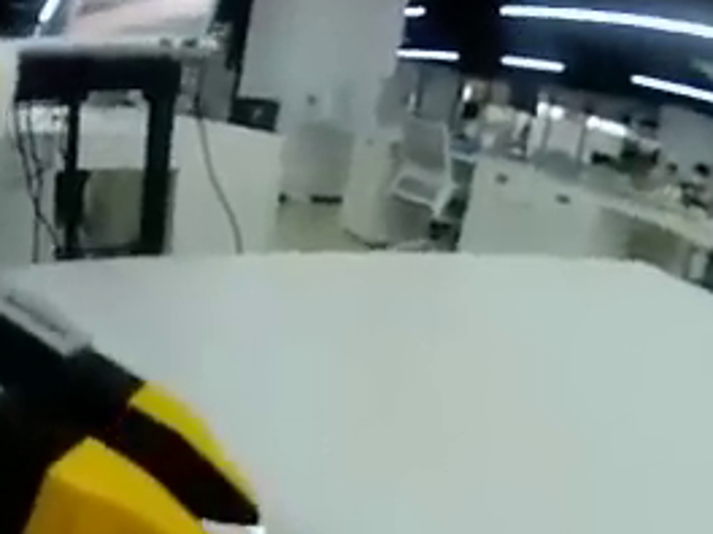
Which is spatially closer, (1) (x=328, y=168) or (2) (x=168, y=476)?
(2) (x=168, y=476)

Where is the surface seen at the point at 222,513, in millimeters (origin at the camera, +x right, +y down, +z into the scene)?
(-37, 67, 142)

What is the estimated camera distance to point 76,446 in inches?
4.21

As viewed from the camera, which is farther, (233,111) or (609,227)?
(233,111)

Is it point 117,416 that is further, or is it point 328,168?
point 328,168

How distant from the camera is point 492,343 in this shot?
15.94 inches

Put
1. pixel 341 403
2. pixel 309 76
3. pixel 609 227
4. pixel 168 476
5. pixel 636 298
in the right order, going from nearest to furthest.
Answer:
pixel 168 476 < pixel 341 403 < pixel 636 298 < pixel 609 227 < pixel 309 76

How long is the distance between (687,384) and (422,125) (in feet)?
10.080

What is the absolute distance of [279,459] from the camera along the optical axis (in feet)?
0.739

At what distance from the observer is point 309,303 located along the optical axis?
409 mm

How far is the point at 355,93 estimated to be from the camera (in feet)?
14.738

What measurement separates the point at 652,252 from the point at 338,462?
275.1 centimetres

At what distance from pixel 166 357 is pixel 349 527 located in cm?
14.9

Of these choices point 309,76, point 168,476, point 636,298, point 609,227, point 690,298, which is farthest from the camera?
point 309,76

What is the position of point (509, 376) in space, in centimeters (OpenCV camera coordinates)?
(9.9, 6.8, 35.4)

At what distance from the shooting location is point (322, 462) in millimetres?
229

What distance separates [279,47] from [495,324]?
4.339 m

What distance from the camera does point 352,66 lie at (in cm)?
442.8

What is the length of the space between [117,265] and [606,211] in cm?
237.8

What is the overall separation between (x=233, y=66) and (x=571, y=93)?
3105mm

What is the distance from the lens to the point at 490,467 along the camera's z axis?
0.249 meters

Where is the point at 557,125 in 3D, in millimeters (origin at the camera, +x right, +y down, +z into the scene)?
(1786, -1320, 4785)

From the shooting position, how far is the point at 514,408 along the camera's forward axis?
311 mm
